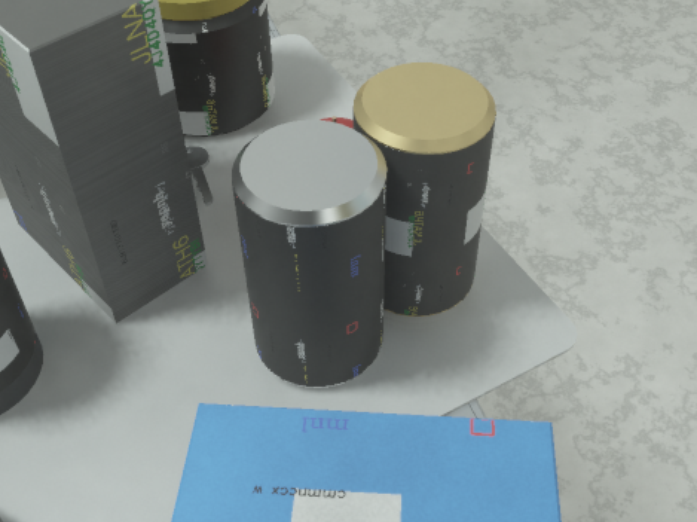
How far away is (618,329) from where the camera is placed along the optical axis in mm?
1585

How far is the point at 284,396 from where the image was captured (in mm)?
439

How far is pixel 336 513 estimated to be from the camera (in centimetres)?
20.5

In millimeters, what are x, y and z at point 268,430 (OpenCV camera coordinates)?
(-20, 42, 220)

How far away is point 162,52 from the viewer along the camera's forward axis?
39.0cm

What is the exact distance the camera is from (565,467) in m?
1.403

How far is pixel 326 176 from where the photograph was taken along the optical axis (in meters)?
0.366

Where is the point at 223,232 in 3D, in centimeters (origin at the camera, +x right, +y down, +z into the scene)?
(-7.2, -1.7, 51.5)

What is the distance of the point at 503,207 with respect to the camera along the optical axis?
1800 mm

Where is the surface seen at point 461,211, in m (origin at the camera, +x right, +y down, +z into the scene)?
(0.054, -0.023, 0.415)

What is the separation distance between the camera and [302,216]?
1.156 ft

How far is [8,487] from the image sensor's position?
40.9 centimetres
